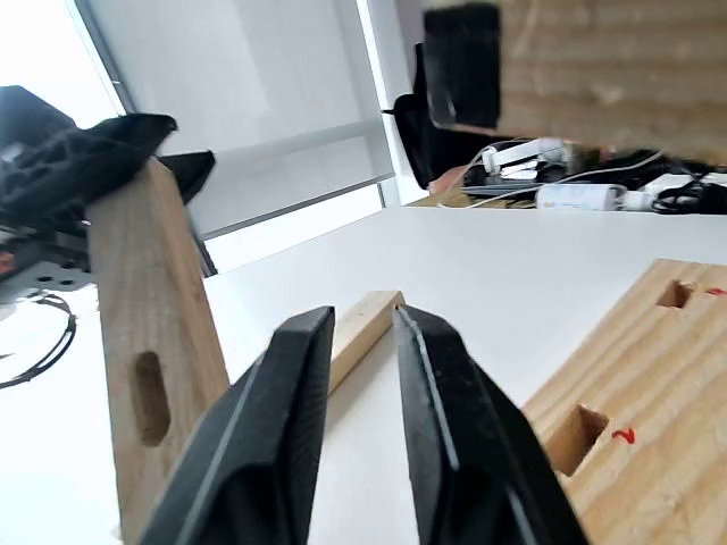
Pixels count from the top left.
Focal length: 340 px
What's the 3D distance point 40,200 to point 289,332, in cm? Approx. 13.6 centimeters.
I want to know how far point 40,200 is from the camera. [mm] Approx. 138 millimeters.
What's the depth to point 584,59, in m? Approx. 0.061 meters.
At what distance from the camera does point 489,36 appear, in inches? Approx. 2.7 inches.
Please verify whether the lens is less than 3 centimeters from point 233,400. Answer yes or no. No.
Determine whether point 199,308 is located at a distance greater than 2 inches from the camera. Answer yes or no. Yes.
